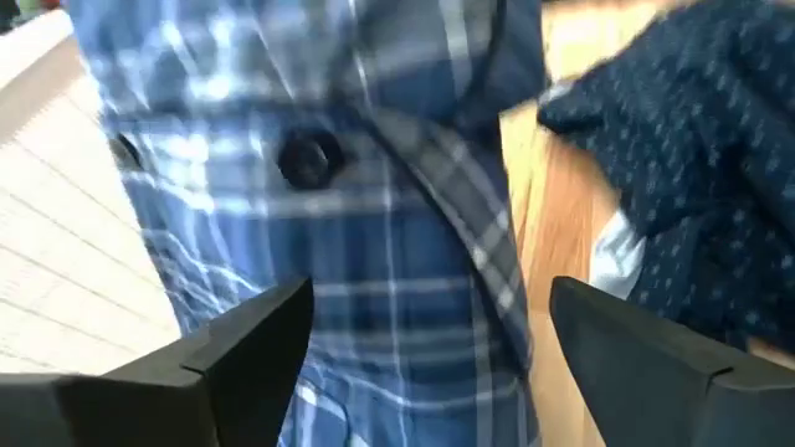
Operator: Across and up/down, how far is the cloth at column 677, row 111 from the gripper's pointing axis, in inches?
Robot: 6.6 to the right / 1.5 up
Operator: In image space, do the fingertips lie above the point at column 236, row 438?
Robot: yes
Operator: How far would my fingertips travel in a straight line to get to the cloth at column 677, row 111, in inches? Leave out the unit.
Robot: 9.5
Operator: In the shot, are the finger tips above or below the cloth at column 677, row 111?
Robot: below
